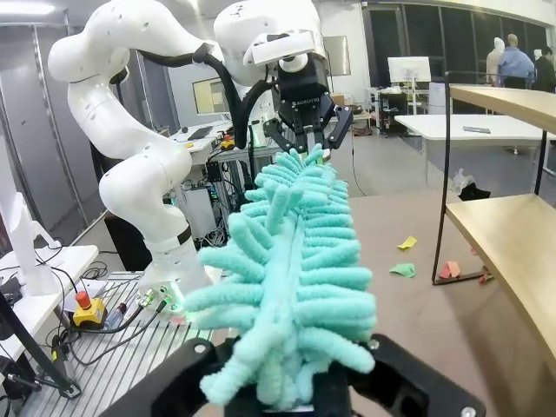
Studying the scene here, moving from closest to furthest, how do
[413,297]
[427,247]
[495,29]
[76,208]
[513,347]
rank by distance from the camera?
[513,347] → [413,297] → [427,247] → [76,208] → [495,29]

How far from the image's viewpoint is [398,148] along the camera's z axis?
414.0 centimetres

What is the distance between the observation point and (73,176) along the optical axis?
9.780 ft

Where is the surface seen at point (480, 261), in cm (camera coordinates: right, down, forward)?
(40.8, 9.1, 53.4)

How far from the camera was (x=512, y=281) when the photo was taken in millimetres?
263

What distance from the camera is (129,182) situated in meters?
0.562

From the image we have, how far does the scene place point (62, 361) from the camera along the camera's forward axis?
0.570 m

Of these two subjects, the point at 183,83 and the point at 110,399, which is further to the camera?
the point at 183,83

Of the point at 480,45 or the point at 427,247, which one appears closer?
the point at 427,247

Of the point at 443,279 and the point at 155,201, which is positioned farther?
the point at 155,201

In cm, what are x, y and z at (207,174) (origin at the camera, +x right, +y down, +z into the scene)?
(-55.4, -33.3, 238.1)

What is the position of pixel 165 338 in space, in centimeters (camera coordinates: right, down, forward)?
(-26.9, 28.9, 67.5)

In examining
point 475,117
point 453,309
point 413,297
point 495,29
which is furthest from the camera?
point 495,29

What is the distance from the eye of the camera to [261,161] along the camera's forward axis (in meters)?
2.214

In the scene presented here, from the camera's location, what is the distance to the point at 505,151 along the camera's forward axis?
10.244 feet

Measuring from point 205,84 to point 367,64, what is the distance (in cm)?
395.8

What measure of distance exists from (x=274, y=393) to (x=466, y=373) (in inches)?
15.84

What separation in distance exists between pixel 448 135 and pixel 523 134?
1478mm

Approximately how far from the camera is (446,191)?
0.424 metres

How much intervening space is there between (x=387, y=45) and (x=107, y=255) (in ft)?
19.443

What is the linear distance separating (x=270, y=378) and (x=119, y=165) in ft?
2.019

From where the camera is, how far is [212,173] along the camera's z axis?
2.181 meters

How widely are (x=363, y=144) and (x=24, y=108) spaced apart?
14.329 ft
